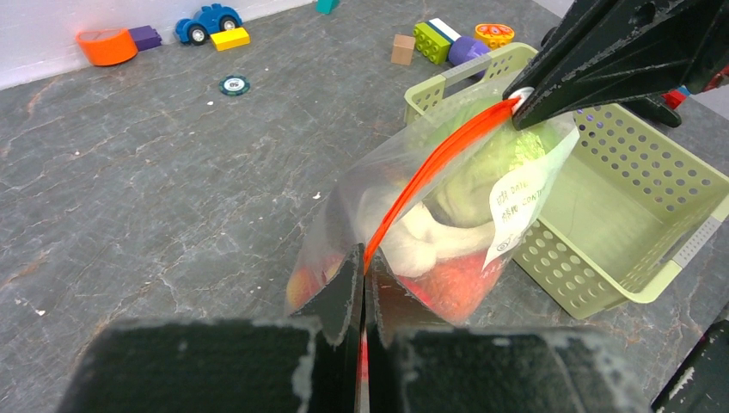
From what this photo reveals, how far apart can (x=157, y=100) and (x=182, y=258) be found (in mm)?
238

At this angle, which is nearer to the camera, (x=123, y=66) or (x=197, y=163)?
(x=197, y=163)

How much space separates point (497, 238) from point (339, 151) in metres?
0.28

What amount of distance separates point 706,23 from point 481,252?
0.455 feet

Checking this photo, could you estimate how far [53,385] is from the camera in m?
0.29

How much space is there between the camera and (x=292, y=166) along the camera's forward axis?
0.43 metres

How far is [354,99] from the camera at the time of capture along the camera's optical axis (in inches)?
20.06

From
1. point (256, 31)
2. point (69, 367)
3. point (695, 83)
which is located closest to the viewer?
point (695, 83)

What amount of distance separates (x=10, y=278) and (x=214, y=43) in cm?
37.5

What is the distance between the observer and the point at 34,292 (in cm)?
32.9

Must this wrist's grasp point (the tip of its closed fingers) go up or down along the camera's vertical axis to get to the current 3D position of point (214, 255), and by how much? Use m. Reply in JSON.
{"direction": "down", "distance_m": 0.029}

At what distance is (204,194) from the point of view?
40.3 centimetres

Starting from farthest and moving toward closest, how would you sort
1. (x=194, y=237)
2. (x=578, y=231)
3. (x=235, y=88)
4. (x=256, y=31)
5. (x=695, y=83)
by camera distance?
(x=256, y=31) > (x=235, y=88) > (x=578, y=231) > (x=194, y=237) > (x=695, y=83)

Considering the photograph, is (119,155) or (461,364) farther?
(119,155)

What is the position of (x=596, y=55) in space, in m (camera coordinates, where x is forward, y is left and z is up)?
(0.164, -0.100, 0.068)

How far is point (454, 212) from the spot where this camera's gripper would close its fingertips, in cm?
8.3

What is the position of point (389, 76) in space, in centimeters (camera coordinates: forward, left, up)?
(54.4, -2.7, 19.2)

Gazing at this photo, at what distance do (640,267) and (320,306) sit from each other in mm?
396

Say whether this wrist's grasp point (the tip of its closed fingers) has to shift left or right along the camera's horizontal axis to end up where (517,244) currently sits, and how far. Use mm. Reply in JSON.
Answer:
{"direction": "right", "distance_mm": 91}

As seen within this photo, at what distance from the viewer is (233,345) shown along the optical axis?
1.28 inches

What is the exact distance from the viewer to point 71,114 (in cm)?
44.8

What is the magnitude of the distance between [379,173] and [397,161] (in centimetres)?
1.4

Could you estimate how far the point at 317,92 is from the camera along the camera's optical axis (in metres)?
0.51

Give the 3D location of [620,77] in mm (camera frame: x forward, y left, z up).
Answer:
(186, -126, 66)

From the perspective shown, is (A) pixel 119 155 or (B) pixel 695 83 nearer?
(B) pixel 695 83

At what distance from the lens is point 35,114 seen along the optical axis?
443 millimetres

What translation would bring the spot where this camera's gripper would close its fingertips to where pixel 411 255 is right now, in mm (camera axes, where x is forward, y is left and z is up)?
(56, -24, -8)
